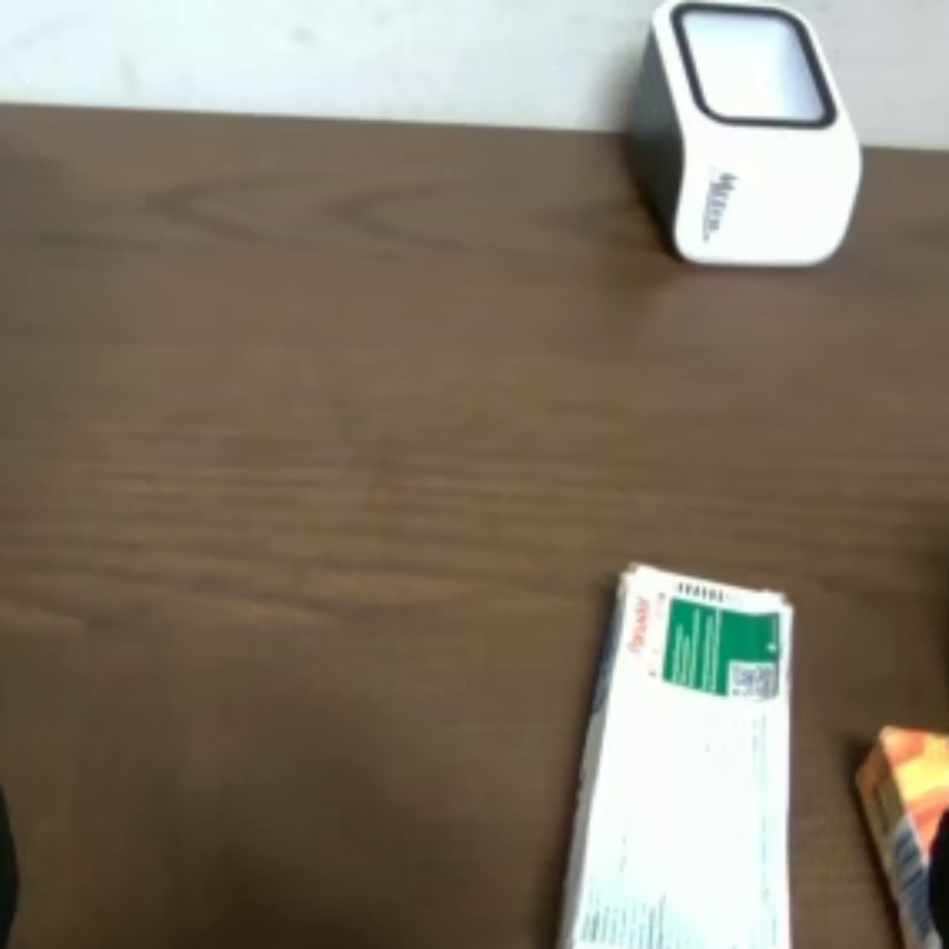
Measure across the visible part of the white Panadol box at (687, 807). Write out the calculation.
Actual size ≈ 5.2 cm
Edges: (582, 793), (783, 821)
Size in the image = √((783 - 582)² + (821 - 793)²) = 203 px
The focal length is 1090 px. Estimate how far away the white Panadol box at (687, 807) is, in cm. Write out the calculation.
Distance from the camera = focal length × actual size / size in the image = 1090 × 5.2 / 203 = 27.9 cm
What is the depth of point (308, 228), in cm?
51.3
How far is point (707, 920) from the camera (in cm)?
25.5
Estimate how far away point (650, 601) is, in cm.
32.9
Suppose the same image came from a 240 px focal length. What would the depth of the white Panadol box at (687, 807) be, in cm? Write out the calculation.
Distance from the camera = focal length × actual size / size in the image = 240 × 5.2 / 203 = 6.1 cm
